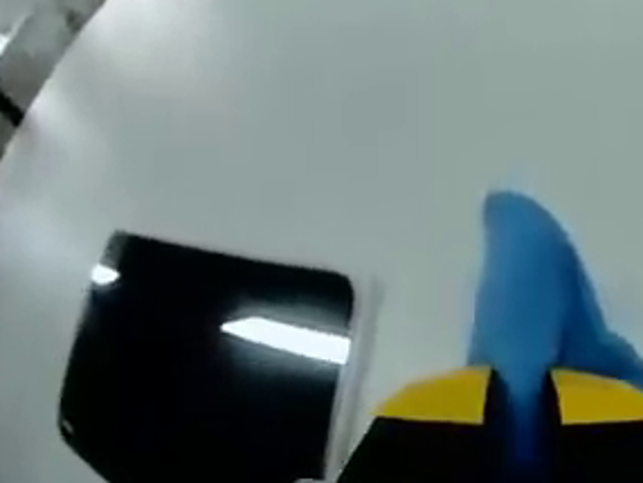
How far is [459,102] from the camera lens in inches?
9.37

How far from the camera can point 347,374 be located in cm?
20.0

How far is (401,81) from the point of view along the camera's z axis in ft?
0.878

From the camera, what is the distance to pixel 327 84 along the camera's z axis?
30.1 cm

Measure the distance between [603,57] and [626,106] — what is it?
1.52 inches

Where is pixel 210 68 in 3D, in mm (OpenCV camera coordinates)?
(-107, -143, 396)

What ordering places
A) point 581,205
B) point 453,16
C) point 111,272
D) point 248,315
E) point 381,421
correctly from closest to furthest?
point 381,421 → point 581,205 → point 248,315 → point 453,16 → point 111,272

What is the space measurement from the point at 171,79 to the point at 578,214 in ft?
1.263

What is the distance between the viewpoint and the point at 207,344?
0.247 meters

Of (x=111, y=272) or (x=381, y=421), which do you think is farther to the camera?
(x=111, y=272)

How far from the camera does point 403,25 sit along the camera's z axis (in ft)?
0.959

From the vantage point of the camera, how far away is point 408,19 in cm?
29.4

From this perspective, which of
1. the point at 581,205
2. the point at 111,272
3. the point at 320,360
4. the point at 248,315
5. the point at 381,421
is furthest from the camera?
the point at 111,272

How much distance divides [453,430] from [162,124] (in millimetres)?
371

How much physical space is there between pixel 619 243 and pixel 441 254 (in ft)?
0.254

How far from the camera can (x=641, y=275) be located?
6.06 inches

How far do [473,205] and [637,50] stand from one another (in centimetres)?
12.6

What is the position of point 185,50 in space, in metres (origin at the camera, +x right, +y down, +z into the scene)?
(-0.151, -0.180, 0.446)

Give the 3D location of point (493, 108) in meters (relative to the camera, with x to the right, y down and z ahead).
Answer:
(0.087, -0.068, 0.225)

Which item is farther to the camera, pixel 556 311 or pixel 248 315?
pixel 248 315

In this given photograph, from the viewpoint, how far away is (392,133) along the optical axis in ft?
0.826

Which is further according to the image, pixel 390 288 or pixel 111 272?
pixel 111 272

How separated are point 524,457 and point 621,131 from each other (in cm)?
16.4
